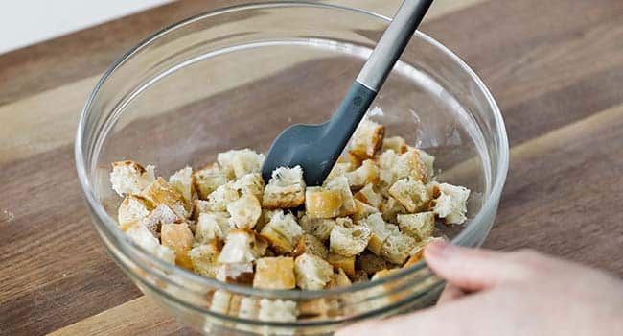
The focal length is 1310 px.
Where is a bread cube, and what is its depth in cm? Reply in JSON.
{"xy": [242, 247], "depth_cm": 68.6}
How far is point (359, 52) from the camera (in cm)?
84.6
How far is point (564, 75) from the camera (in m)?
0.91
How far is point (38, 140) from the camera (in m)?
0.86
